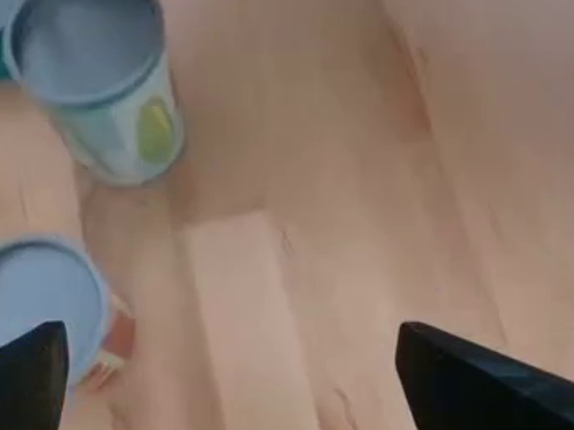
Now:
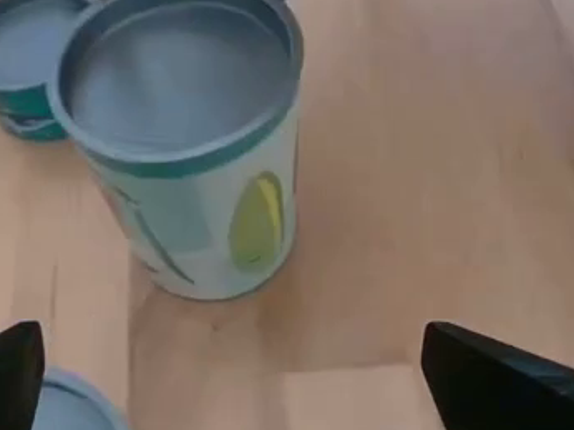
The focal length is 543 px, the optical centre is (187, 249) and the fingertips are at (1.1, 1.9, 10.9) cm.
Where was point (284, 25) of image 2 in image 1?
out of view
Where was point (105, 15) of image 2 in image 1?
[33, 2]
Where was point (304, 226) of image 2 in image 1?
[190, 126]
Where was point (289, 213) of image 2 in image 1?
[176, 119]
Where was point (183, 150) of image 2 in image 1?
[99, 91]
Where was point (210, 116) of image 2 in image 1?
[112, 67]
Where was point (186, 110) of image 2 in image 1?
[97, 64]
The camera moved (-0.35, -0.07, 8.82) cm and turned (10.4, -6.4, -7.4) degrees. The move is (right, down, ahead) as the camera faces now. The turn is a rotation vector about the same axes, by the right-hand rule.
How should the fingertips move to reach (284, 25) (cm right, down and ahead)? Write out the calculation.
In image 1: out of view, so can't triangulate
Depth by eye ~ 13.0 cm
Right of the camera = (x - centre x) * depth / focal length = (284 - 187) * 13.0 / 543 = 2.3 cm
Down from the camera = (y - centre y) * depth / focal length = (25 - 249) * 13.0 / 543 = -5.4 cm
From the fingertips = (right, down, depth) - fingertips = (2.3, -5.4, 13.0) - (1.1, 1.9, 10.9) = (1.2, -7.3, 2.1) cm
If I closed now, would that point be between the fingertips? no
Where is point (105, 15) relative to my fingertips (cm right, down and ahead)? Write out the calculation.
In image 1: (33, 2)
Lens distortion: small
With the camera's turn undone = (33, 2) rotated by (-10.4, 6.4, 7.4) degrees = (128, 104)
Parallax in y = 104 - 15 = 89 px
Pixels from centre = 104 - 249 = -145 px
Depth = (focal length * move down - pixels from centre * move ahead) / parallax = (543 * (-0.07) - (-145) * 8.82) / 89 = (-38.01 - (-1278.9)) / 89 = 1240.89 / 89 = 13.9 cm
Right of the camera = (x - centre x) * depth / focal length = (105 - 187) * 13.9 / 543 = -2.1 cm
Down from the camera = (y - centre y) * depth / focal length = (15 - 249) * 13.9 / 543 = -6.0 cm
From the fingertips = (right, down, depth) - fingertips = (-2.1, -6.0, 13.9) - (1.1, 1.9, 10.9) = (-3.2, -7.9, 3.0) cm
If I closed now, would that point be between the fingertips? no
